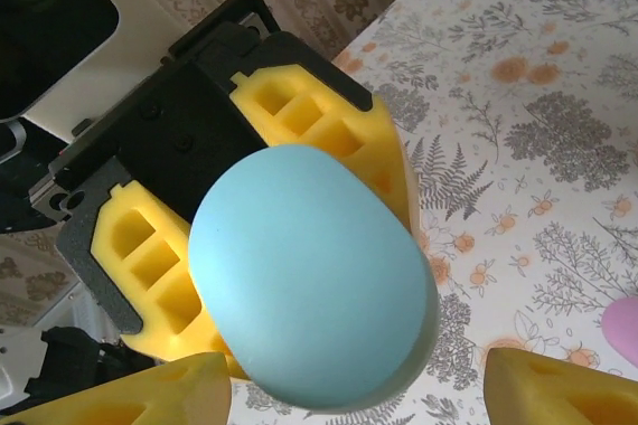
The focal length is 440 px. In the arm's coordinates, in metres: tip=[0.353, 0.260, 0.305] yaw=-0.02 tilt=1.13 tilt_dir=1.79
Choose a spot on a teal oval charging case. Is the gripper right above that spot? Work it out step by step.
Teal oval charging case: at (316, 285)
Spot straight below the gripper: (358, 370)
Offset right in the image: about 0.004 m
Offset up in the image: about 0.008 m
Image right, in the arm's axes = (cos(yaw), sin(yaw)) = (cos(-0.02), sin(-0.02)) = (1.000, -0.020)
Image up, in the arm's axes = (-sin(yaw), cos(yaw)) = (0.020, 1.000)
Move = offset right * image right + offset up * image up = 0.004 * (1.000, -0.020) + 0.008 * (0.020, 1.000) = (0.004, 0.008) m
New position = tip + move = (0.353, 0.260) + (0.004, 0.008) = (0.357, 0.268) m
Distance to move = sqrt(0.004^2 + 0.008^2) = 0.009 m
Lined up (within 0.02 m)? 0.009 < 0.02, so yes
